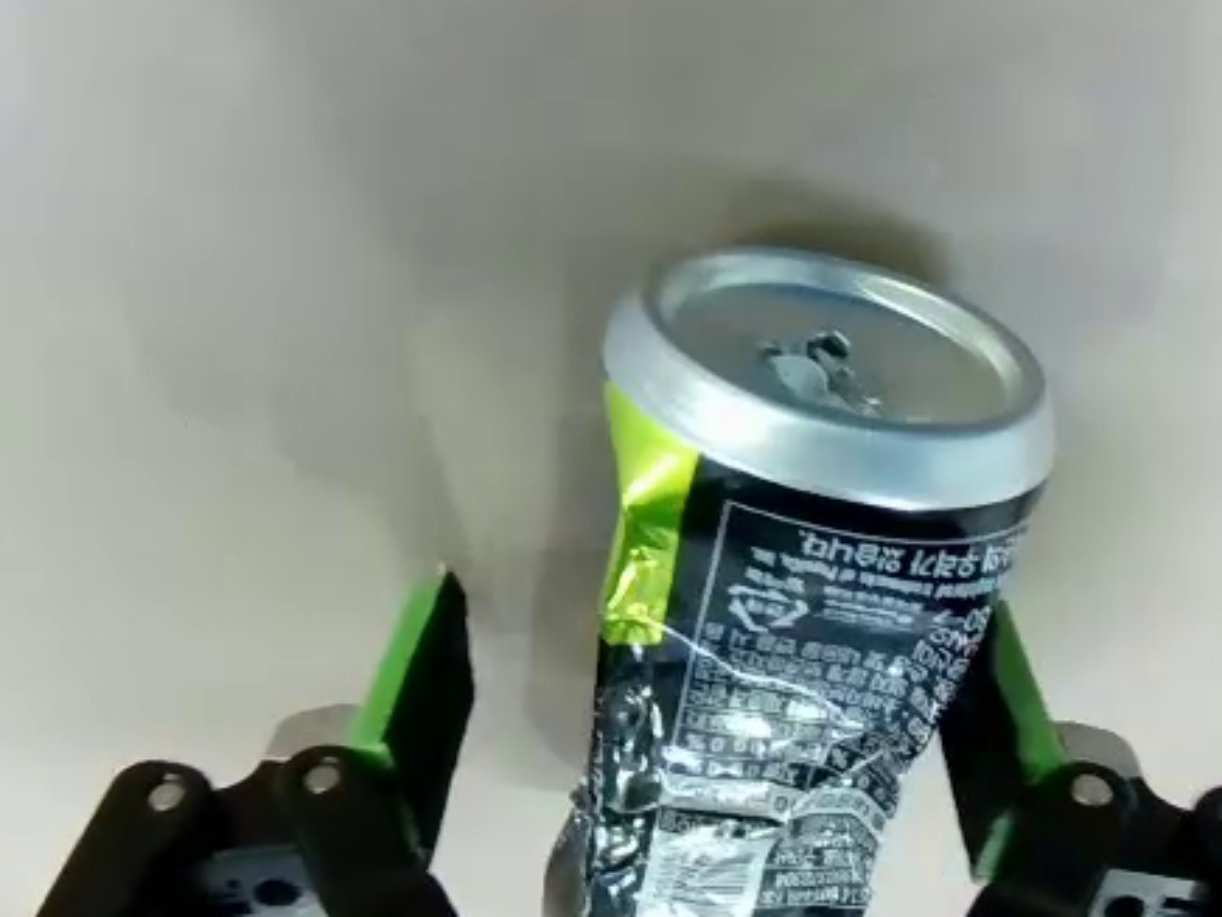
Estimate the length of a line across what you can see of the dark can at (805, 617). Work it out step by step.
True size ≈ 4.1 cm
Edge pixels: (604, 597), (980, 636)
Apparent size = √((980 - 604)² + (636 - 597)²) = 378 px
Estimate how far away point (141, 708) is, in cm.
17.0
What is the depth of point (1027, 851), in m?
0.089
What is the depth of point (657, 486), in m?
0.097
